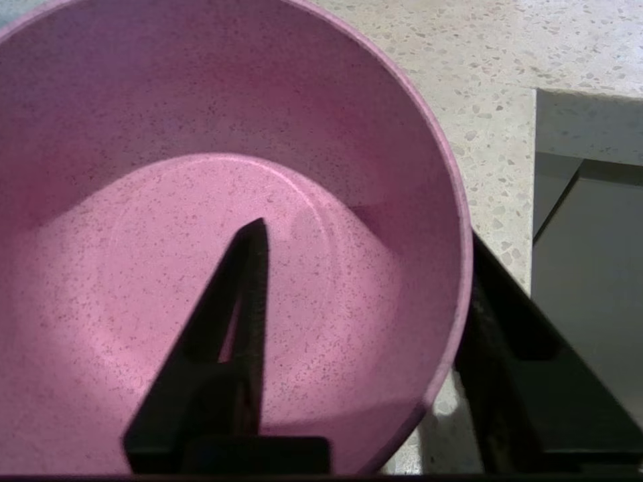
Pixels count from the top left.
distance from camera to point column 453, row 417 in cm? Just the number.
12.4
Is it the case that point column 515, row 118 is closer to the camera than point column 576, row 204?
yes
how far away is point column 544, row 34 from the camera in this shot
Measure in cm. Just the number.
20.8
